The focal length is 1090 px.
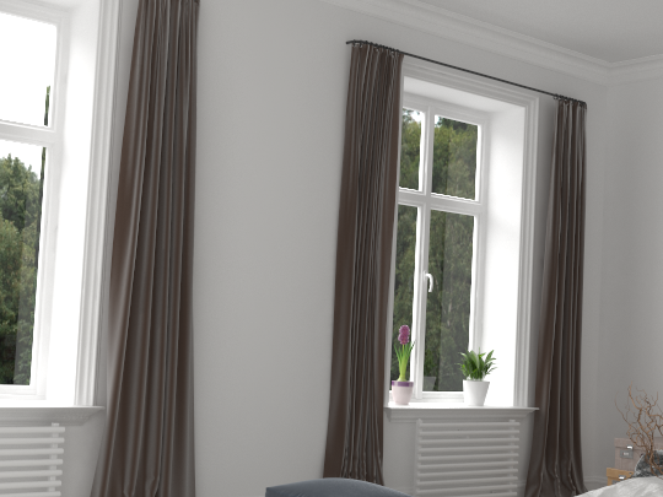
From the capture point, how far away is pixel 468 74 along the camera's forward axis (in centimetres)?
680

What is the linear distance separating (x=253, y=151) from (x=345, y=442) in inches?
64.8

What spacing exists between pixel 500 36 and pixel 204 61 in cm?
228

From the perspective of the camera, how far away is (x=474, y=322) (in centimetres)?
729

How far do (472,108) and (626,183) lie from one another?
1201 millimetres

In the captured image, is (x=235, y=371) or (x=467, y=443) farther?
(x=467, y=443)

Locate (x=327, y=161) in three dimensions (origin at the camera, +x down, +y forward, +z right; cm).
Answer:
(-48, 600, -3)

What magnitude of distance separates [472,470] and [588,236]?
6.38 ft

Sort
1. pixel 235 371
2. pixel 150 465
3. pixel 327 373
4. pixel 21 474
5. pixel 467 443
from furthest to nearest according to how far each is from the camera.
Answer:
1. pixel 467 443
2. pixel 327 373
3. pixel 235 371
4. pixel 150 465
5. pixel 21 474

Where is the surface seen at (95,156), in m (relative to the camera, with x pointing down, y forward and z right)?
(-0.43, 5.06, -1.11)

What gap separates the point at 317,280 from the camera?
19.5 feet

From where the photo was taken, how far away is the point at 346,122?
19.9 ft

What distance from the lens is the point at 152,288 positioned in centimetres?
511

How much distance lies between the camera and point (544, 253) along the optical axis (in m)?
7.25

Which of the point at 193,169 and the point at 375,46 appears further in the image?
the point at 375,46

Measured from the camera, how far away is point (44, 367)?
5.18 meters

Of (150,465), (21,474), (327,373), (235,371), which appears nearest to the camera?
(21,474)

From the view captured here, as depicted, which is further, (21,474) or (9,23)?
(9,23)

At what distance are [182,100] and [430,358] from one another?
2668mm

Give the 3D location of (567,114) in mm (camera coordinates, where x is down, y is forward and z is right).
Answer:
(-873, 7277, 1535)

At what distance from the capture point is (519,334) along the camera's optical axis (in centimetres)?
710

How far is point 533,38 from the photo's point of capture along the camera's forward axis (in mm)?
7075

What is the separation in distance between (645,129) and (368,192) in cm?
237
